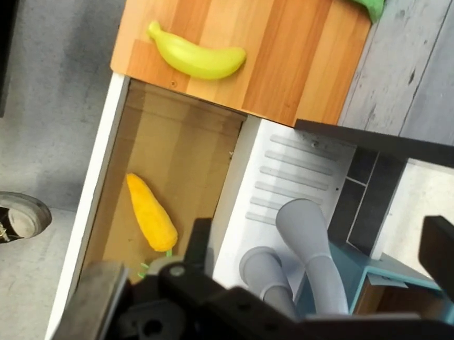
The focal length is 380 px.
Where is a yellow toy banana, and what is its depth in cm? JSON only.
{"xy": [208, 64], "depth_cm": 36.8}
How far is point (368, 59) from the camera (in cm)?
40.2
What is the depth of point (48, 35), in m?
0.857
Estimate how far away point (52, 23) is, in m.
0.853
